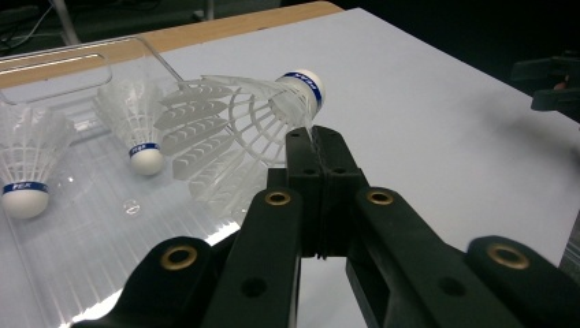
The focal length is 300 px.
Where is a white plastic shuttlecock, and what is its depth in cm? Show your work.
Position in the image: (37, 130)
Opposite edges: (37, 108), (37, 213)
Span in pixels = 213 − 108 = 105 px
Actual span ≈ 8.1 cm
Distance from the camera = focal length × actual span ÷ span in pixels = 300 × 8.1 ÷ 105 = 23.1 cm
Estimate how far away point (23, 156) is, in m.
0.217
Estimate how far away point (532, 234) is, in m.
0.306
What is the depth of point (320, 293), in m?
0.230
